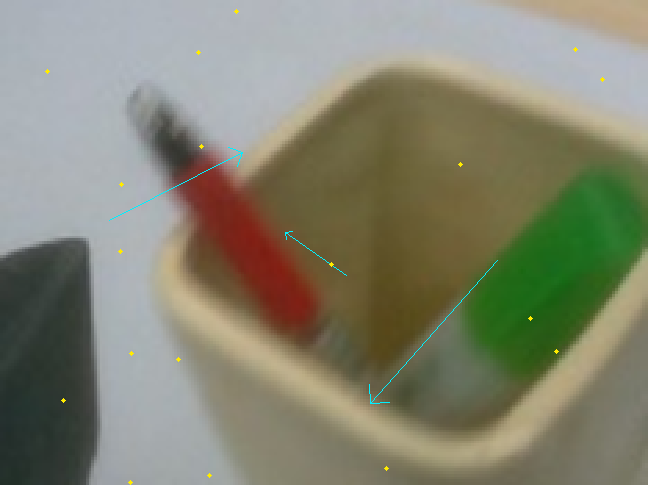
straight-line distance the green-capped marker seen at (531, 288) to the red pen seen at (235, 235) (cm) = 5.8
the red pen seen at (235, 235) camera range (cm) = 18.5
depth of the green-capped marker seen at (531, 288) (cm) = 18.7
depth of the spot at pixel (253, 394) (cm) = 17.7
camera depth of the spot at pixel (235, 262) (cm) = 18.8
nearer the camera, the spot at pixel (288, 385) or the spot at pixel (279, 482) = spot at pixel (288, 385)
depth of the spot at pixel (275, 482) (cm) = 20.8
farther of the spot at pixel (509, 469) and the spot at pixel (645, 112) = spot at pixel (645, 112)
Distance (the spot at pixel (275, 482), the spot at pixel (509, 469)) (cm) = 7.3
